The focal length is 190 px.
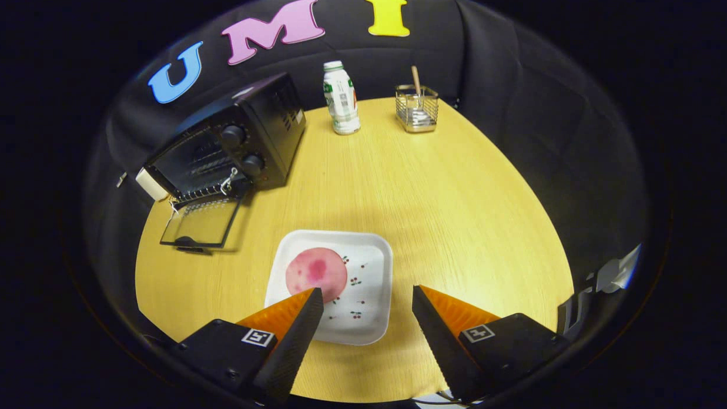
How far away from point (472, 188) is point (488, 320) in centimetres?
25.3

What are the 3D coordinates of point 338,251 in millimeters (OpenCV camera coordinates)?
(-32, 69, 240)

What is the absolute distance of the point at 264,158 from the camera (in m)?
0.27

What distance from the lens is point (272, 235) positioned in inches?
10.69

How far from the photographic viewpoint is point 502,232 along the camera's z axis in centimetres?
22.1

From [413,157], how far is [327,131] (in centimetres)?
23.1

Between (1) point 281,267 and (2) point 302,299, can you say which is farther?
(1) point 281,267

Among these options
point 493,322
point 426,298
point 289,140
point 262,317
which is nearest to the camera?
point 493,322

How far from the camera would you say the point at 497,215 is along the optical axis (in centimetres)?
23.8

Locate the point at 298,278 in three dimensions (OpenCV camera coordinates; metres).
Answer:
(-0.082, 0.106, 0.217)

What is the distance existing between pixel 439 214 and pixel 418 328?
17.5 centimetres

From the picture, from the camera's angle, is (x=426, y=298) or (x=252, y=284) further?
(x=252, y=284)

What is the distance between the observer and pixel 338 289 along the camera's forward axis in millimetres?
205

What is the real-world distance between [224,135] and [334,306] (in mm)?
298

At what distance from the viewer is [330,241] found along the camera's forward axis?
24.9 cm

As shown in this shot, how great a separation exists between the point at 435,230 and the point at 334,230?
0.14m

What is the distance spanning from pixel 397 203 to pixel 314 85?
624mm

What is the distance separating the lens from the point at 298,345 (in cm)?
7.3

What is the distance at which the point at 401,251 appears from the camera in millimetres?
231

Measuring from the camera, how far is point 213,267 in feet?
0.81

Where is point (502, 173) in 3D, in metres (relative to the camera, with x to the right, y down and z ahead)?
(0.257, -0.069, 0.286)

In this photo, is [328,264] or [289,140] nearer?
[328,264]

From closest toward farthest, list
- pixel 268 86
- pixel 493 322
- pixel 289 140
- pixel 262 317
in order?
1. pixel 493 322
2. pixel 262 317
3. pixel 268 86
4. pixel 289 140
